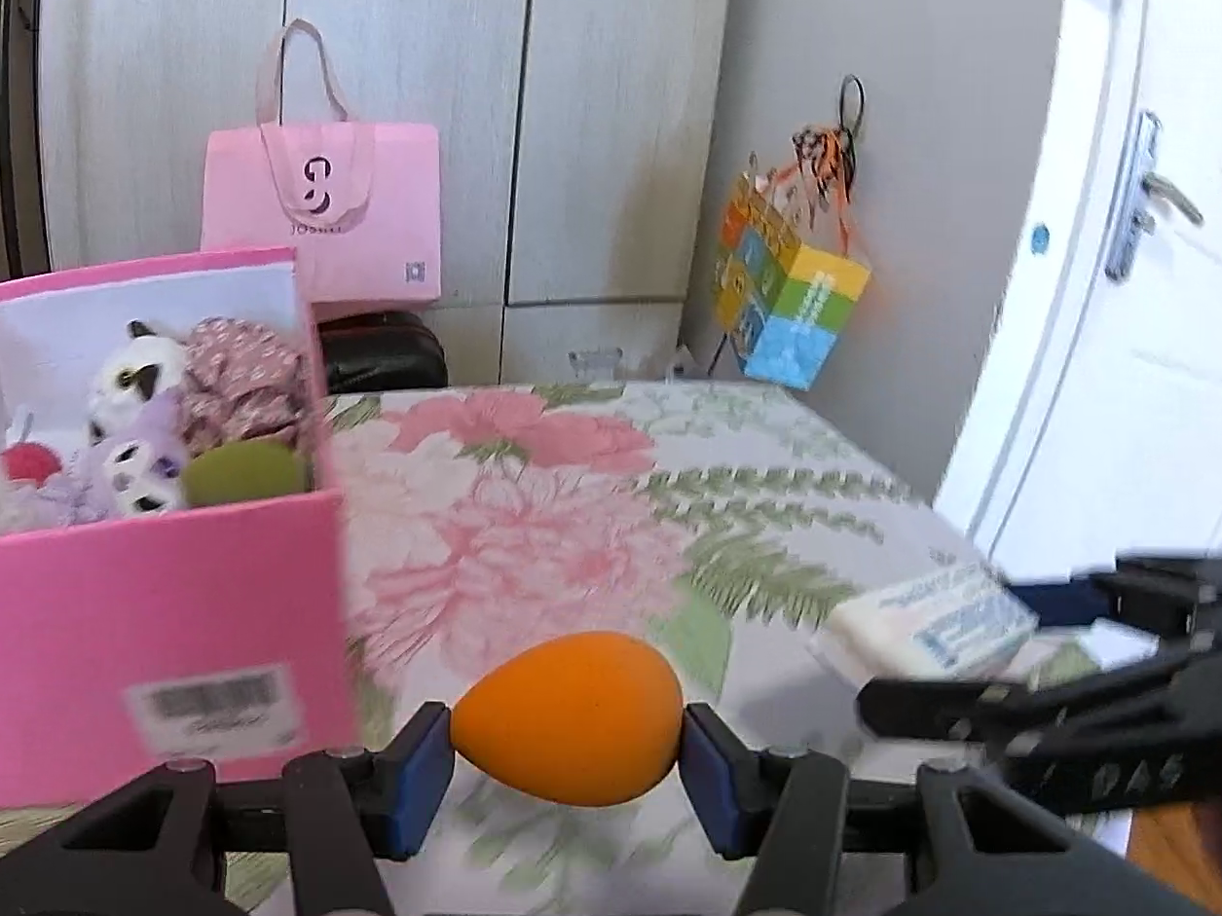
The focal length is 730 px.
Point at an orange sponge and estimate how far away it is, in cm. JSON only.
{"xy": [580, 719], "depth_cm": 13.7}
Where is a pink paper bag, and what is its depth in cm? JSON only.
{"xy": [348, 192], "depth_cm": 82.9}
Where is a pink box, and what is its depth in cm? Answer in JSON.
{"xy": [34, 667], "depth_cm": 16.3}
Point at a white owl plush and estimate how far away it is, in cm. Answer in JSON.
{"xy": [148, 368], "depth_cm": 32.8}
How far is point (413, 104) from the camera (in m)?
0.88
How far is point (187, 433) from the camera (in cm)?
32.8
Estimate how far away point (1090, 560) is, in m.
0.94
